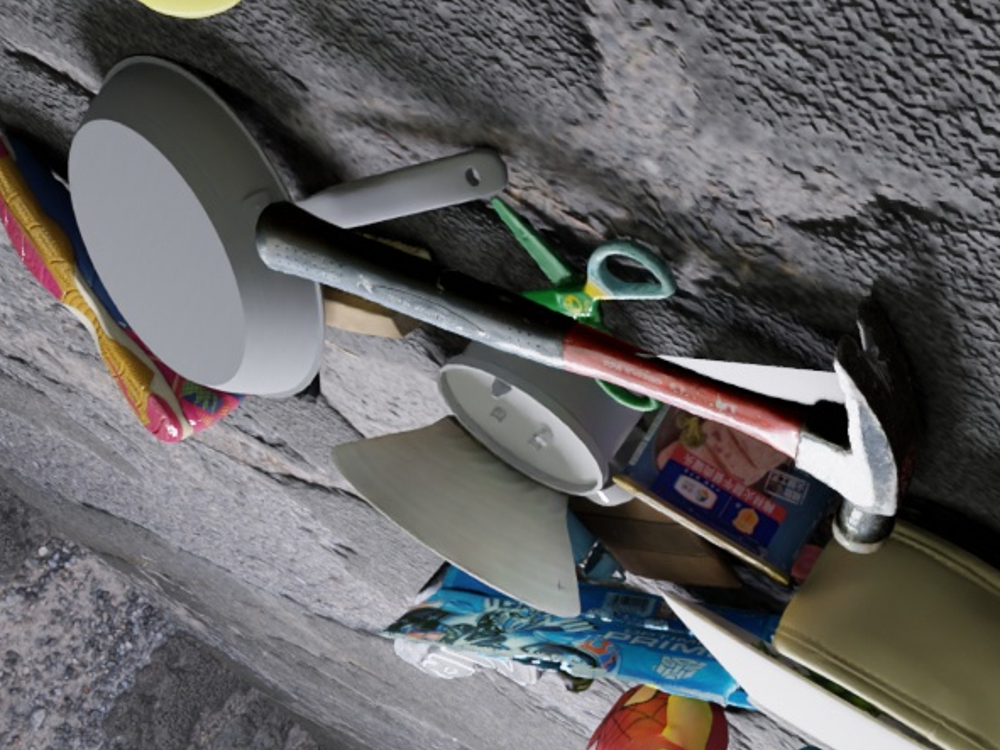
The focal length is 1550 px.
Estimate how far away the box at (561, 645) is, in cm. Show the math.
Edge pixels: (384, 632), (744, 693)
Real span parallel to the image plane: about 24.0 cm
Span in the image = sqrt((744 - 384)^2 + (693 - 632)^2) = 365 px
Distance from the camera = focal length * real span / span in the image = 1550 * 24.0 / 365 = 101.9 cm
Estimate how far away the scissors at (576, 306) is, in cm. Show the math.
Edge pixels: (492, 209), (655, 403)
Real span parallel to the image plane: about 11.9 cm
Span in the image = sqrt((655 - 492)^2 + (403 - 209)^2) = 253 px
Distance from the camera = focal length * real span / span in the image = 1550 * 11.9 / 253 = 72.9 cm
